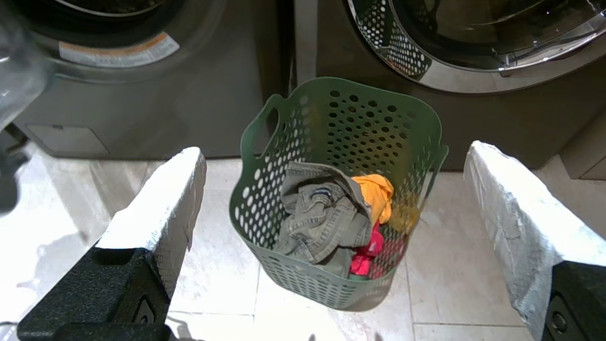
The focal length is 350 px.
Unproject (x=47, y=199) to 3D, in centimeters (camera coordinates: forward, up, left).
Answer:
(90.9, -7.5, 66.6)

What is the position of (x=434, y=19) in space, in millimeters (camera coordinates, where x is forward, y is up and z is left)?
(588, 258, -223)

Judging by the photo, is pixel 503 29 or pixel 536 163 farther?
pixel 536 163

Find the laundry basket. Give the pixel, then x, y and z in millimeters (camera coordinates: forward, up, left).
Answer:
(339,118), at (775, 114, -79)

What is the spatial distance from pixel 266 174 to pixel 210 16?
0.31 meters

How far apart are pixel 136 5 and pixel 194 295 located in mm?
640

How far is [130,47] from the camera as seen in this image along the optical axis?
27.64 inches

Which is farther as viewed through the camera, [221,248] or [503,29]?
[221,248]

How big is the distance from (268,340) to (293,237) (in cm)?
22.6

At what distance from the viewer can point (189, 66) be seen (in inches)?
27.73

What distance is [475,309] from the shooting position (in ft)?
2.46

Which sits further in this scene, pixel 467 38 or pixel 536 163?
pixel 536 163

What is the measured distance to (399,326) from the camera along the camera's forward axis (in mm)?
734

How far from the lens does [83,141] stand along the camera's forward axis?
89.8 centimetres

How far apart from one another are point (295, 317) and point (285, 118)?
419 mm

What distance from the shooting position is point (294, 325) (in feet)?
2.42

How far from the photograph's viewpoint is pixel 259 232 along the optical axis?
691 millimetres

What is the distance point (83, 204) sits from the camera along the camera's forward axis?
90.1cm
